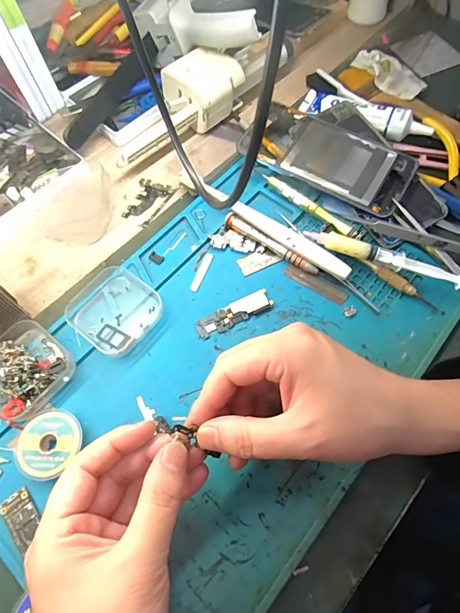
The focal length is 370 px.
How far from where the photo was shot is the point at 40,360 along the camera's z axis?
0.286 metres

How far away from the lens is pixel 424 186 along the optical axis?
34.4 centimetres

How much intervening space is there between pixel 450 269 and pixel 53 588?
1.115ft

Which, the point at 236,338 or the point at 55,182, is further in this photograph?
the point at 55,182

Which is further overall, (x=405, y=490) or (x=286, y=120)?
(x=286, y=120)

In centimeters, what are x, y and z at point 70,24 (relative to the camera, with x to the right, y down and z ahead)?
(-18.8, -33.1, 43.4)

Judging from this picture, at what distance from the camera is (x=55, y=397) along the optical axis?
0.280 metres

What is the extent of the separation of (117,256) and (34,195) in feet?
0.359

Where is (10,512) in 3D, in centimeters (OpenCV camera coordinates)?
(-14.6, 13.7, 24.6)

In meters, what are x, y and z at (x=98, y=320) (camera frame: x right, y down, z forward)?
(-0.108, 0.012, 0.302)

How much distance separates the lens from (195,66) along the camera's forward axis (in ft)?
1.201

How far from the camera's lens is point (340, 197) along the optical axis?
0.337 meters

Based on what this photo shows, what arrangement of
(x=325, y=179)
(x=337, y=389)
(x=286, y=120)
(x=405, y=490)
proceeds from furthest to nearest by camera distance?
(x=286, y=120)
(x=325, y=179)
(x=405, y=490)
(x=337, y=389)

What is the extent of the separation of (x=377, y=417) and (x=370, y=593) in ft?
1.061

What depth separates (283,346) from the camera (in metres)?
0.202

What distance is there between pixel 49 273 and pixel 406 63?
0.459 metres

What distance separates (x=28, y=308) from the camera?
318mm

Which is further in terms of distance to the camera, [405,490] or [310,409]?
[405,490]

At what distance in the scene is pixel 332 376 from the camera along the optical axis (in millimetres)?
191

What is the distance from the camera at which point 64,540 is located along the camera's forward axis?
7.02 inches

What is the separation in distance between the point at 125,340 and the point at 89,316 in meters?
0.039

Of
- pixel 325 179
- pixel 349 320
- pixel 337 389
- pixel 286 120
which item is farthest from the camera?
pixel 286 120

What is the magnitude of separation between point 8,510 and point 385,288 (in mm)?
324
